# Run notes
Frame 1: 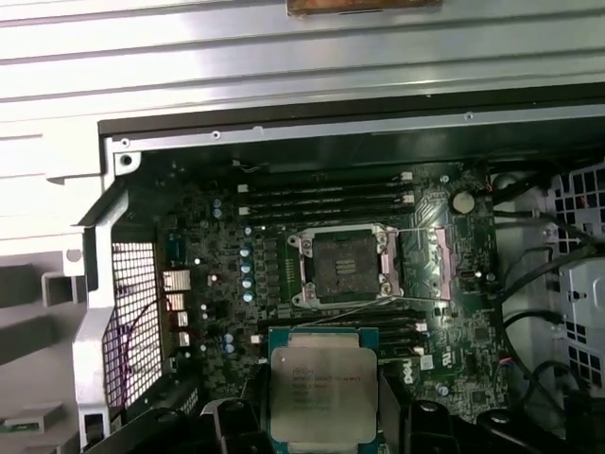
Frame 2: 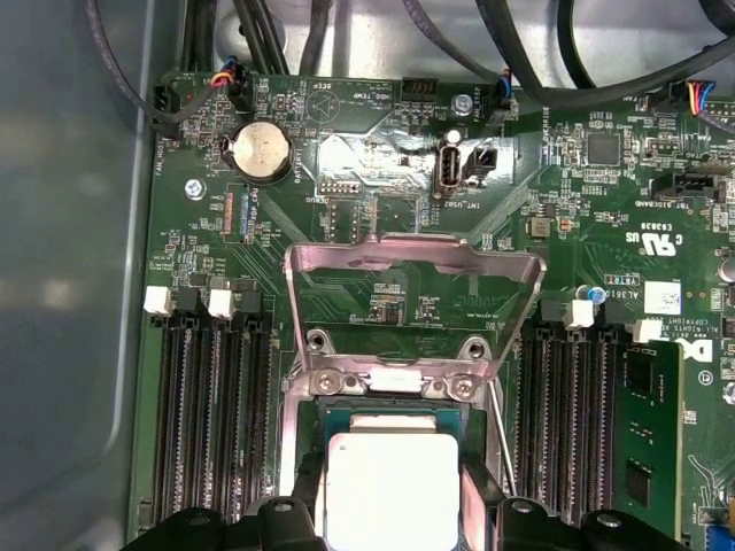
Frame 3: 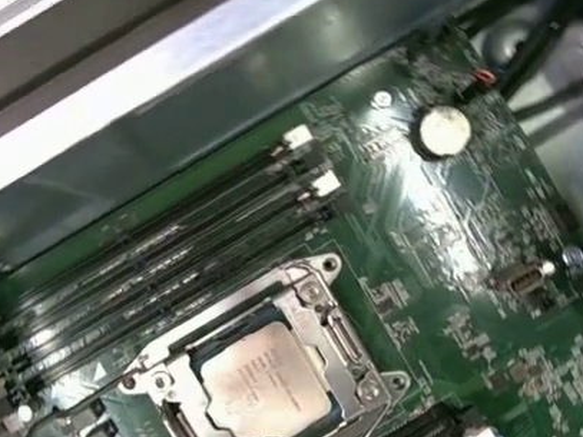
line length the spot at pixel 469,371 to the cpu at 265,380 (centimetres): 8.5
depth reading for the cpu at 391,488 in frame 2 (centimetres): 14.7
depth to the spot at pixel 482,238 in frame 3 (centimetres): 24.3
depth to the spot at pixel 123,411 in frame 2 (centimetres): 15.4
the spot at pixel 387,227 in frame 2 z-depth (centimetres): 16.3
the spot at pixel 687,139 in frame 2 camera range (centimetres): 16.4
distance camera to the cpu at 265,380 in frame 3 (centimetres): 22.3
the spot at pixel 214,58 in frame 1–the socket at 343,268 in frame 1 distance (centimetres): 24.6
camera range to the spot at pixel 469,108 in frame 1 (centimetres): 20.1
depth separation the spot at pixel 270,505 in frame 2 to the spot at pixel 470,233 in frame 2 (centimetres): 6.0
